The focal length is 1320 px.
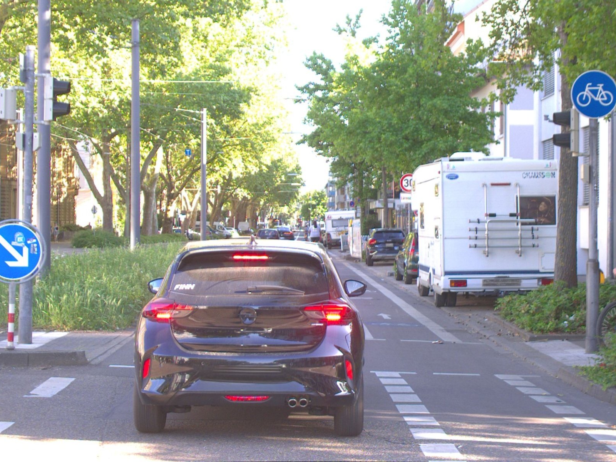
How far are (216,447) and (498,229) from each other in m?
15.4

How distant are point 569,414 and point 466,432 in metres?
1.52

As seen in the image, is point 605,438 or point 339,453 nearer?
point 339,453

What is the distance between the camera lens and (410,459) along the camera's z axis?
9.09 meters

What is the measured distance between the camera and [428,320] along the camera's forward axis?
24.0m

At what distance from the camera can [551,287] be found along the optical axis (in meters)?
24.2

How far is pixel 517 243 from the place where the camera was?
23972 millimetres

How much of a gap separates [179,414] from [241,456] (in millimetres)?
626

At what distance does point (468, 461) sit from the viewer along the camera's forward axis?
30.3 feet

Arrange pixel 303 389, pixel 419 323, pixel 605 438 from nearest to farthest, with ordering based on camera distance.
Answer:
1. pixel 303 389
2. pixel 605 438
3. pixel 419 323

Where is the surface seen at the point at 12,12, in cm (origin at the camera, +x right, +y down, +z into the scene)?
(-1030, -759, 4606)

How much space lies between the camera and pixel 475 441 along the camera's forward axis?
10.0 meters

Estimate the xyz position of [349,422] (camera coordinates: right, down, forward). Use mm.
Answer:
(285, 1311, 9100)

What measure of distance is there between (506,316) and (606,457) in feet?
49.4

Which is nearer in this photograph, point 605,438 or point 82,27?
point 605,438

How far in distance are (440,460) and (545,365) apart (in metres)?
7.26

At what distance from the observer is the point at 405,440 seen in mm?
9763

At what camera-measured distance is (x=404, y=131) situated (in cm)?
4184

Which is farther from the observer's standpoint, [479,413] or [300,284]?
[479,413]

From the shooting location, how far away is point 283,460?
29.7 feet

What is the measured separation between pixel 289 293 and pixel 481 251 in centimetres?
1540

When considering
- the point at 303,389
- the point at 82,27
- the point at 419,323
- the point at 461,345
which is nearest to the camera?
the point at 303,389

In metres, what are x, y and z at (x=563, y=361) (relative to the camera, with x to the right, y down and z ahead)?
(3.18, 1.62, 16.45)
